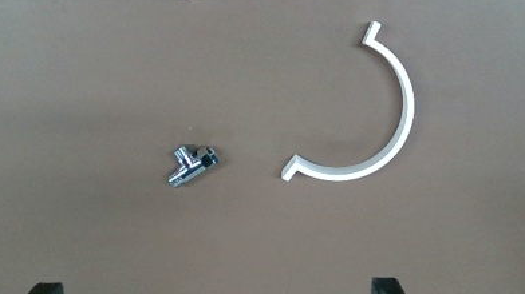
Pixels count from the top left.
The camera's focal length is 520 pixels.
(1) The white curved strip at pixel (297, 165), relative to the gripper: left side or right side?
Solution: Right
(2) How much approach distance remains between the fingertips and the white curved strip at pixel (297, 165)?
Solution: Approximately 397 millimeters
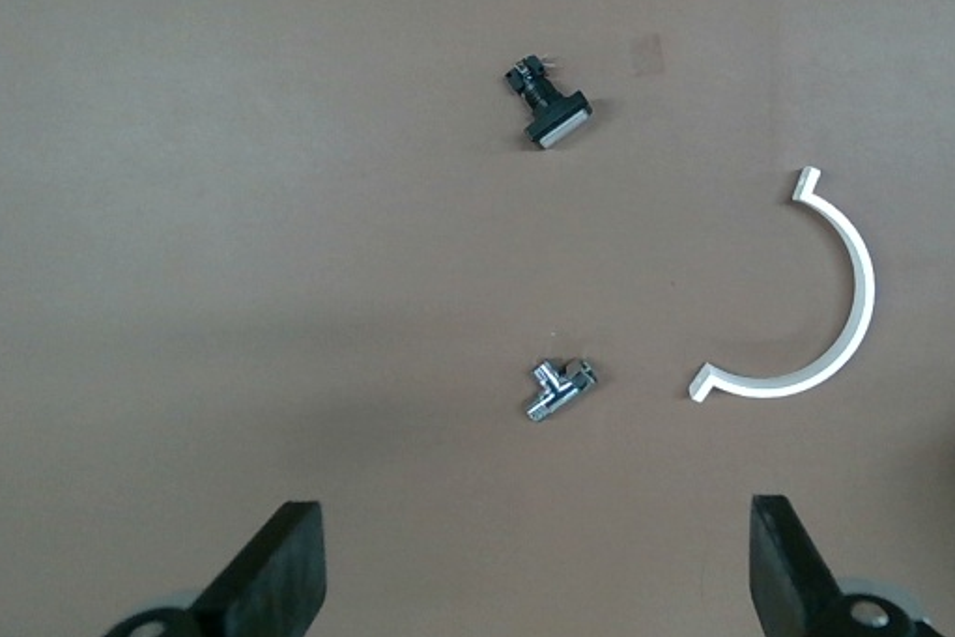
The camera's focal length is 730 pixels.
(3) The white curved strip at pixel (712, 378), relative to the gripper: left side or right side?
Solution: Right
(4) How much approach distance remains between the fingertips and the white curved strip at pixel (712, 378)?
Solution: Approximately 374 millimeters
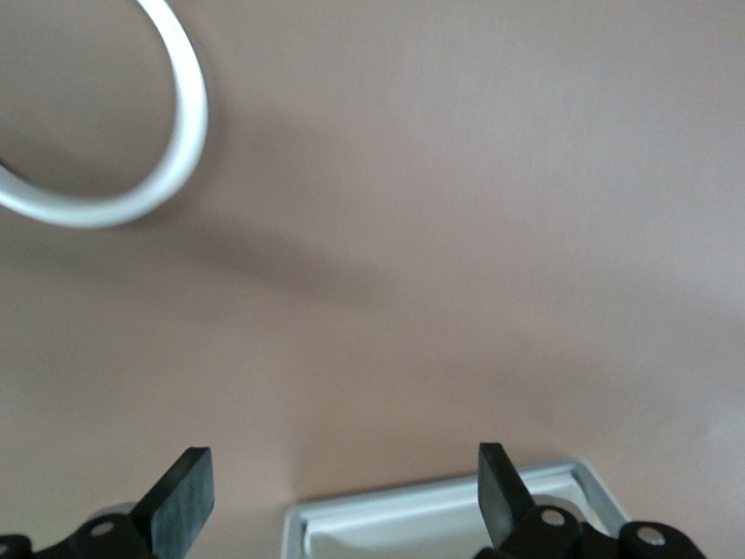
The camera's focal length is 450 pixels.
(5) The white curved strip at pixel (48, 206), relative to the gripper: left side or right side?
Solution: Left
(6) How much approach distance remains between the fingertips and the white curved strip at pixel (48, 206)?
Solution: Approximately 134 millimeters
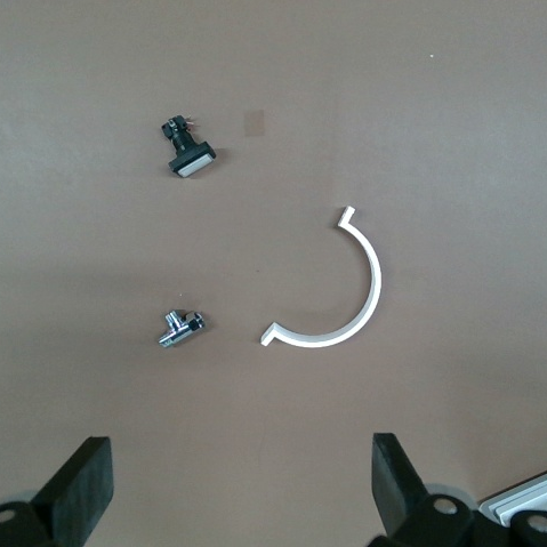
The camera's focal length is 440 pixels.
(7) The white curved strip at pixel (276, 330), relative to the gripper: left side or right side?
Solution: Right
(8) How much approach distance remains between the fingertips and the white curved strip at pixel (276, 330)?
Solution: Approximately 373 millimeters
